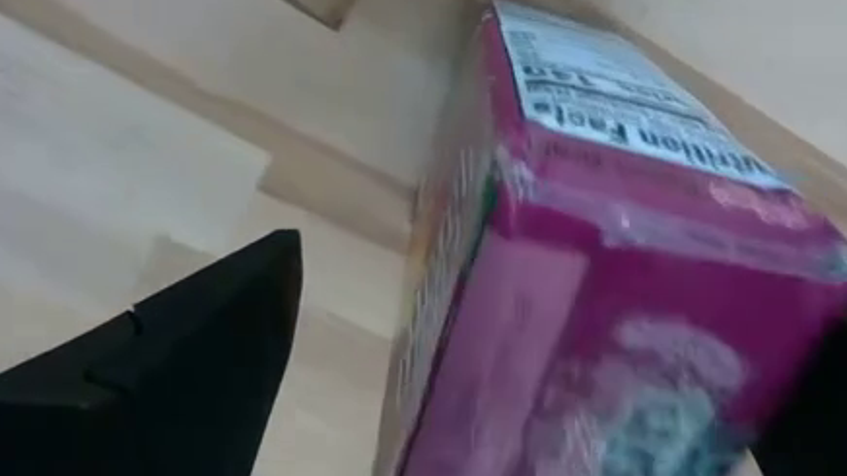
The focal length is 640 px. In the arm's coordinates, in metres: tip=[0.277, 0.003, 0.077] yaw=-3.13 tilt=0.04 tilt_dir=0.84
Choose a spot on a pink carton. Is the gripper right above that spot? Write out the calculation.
Pink carton: pixel (607, 315)
Where the gripper would land: (508, 262)
Offset right in the image ≈ 0.007 m
Offset up in the image ≈ 0.017 m, ignoring height (the point only appears below the landing spot because of the viewpoint)
Image right, in the arm's axes = (cos(yaw), sin(yaw)) = (cos(-3.13), sin(-3.13)) = (-1.000, -0.012)
Image up, in the arm's axes = (-sin(yaw), cos(yaw)) = (0.012, -1.000)
Move = offset right × image right + offset up × image up = 0.007 × (-1.000, -0.012) + 0.017 × (0.012, -1.000) = (-0.007, -0.017) m
Goal = tip + move = (0.277, 0.003) + (-0.007, -0.017) = (0.270, -0.014) m
Distance to move = √((-0.007)² + (-0.017)²) = 0.018 m
Lined up (within 0.02 m)? 0.018 < 0.02, so yes
